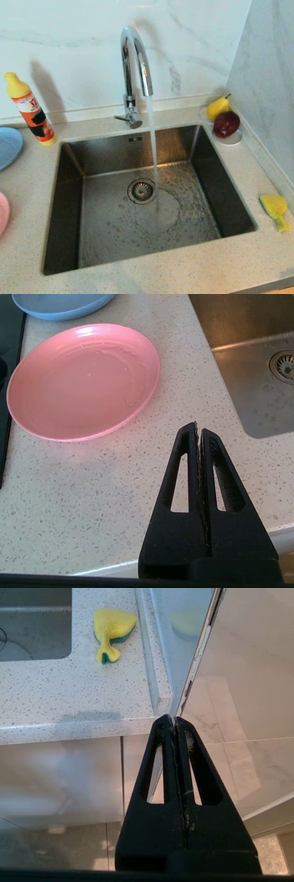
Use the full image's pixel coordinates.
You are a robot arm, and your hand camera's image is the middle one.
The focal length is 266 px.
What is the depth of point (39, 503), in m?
0.29
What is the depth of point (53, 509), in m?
0.28
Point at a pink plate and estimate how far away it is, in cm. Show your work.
Position in the image: (84, 381)
Opposite edges: (11, 414), (157, 351)
Size in pixels = √((157 − 11)² + (414 − 351)²) = 159 px
Physical size ≈ 19.8 cm
Distance from the camera = focal length × physical size / size in pixels = 266 × 19.8 / 159 = 33.1 cm
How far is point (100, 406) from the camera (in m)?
0.34
